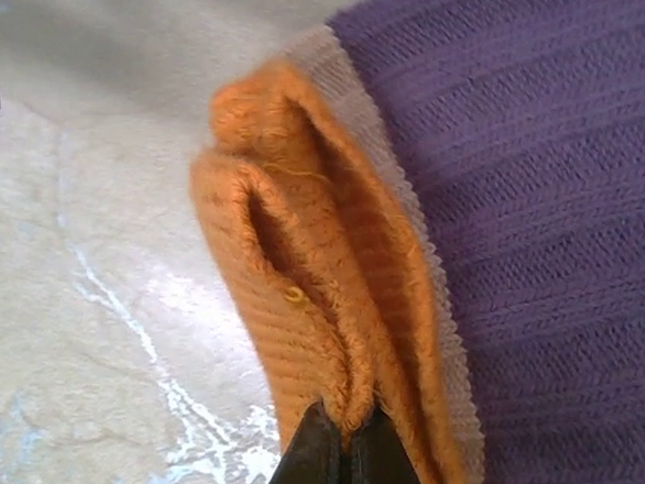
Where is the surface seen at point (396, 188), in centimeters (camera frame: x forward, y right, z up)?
(9.8, 1.2, 0.9)

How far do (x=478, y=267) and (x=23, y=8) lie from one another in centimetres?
11.9

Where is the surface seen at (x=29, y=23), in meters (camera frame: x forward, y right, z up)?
(0.137, -0.067, 0.050)

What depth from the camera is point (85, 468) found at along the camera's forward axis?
0.443 feet

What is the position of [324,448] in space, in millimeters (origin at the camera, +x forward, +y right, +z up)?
(73, 0, -25)

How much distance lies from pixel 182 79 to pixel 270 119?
0.124 feet

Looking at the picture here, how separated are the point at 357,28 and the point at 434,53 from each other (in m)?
0.017

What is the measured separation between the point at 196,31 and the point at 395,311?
72 millimetres

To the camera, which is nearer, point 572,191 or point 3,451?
point 572,191

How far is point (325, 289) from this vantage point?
0.273ft

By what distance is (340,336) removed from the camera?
82 millimetres

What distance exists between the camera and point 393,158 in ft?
0.324

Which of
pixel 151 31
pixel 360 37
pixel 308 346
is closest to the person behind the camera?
pixel 308 346

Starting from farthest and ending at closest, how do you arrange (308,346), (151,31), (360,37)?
1. (151,31)
2. (360,37)
3. (308,346)

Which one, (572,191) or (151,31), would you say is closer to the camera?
(572,191)

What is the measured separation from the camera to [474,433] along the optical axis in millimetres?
93

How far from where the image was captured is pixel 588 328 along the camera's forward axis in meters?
0.088

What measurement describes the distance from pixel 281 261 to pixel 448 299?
0.028 metres

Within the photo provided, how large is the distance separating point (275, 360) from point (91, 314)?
57 millimetres

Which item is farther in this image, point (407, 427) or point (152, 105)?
point (152, 105)

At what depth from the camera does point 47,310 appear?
0.138m

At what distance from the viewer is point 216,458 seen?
0.401ft

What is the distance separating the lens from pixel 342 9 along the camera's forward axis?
0.109 m
